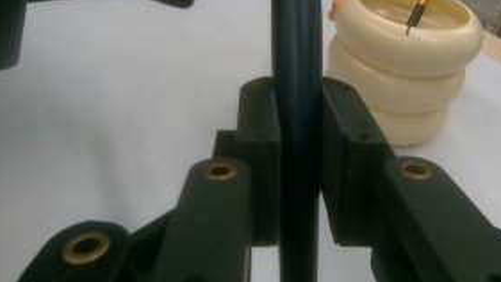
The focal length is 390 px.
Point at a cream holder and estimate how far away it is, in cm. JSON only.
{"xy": [403, 70], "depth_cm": 24.7}
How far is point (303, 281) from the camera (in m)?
0.096
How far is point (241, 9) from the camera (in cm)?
45.8
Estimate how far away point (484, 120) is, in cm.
32.6
